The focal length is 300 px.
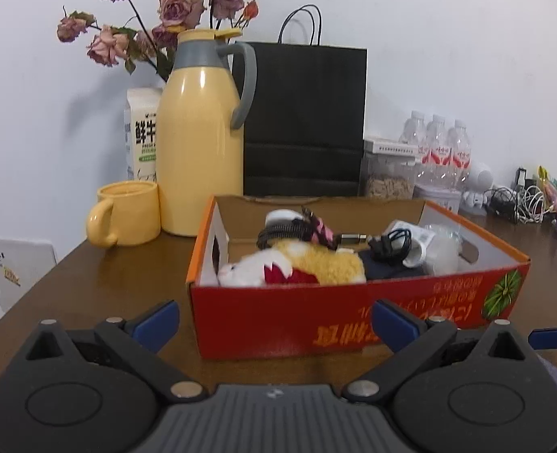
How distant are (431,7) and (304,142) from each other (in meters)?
0.517

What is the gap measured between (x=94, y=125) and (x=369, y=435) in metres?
0.797

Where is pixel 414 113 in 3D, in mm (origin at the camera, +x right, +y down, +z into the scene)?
(316, -262, 616)

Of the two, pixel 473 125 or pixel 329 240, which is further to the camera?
pixel 473 125

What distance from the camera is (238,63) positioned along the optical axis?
1.651 feet

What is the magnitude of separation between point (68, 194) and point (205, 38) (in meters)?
0.584

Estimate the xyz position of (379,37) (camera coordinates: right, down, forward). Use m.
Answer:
(0.235, -0.439, 0.574)

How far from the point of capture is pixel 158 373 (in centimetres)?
6.5

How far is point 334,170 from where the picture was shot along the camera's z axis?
1.857ft

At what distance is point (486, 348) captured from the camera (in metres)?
0.069

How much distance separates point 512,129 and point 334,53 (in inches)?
23.55

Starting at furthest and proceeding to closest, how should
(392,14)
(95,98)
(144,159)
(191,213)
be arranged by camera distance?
(95,98)
(392,14)
(144,159)
(191,213)

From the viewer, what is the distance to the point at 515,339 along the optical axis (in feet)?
0.225

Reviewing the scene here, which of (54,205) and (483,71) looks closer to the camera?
(483,71)

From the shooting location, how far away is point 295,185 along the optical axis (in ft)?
1.883

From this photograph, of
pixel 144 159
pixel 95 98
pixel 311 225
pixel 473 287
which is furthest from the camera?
pixel 95 98

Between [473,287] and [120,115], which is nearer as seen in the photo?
[473,287]

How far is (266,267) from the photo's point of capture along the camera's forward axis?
0.771 feet

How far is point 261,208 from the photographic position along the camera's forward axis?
41.0 cm

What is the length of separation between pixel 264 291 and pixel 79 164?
28.01 inches

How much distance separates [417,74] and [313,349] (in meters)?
0.675

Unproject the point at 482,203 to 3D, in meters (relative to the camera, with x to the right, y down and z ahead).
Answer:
(0.540, -0.061, 0.669)

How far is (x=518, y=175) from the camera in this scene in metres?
0.678
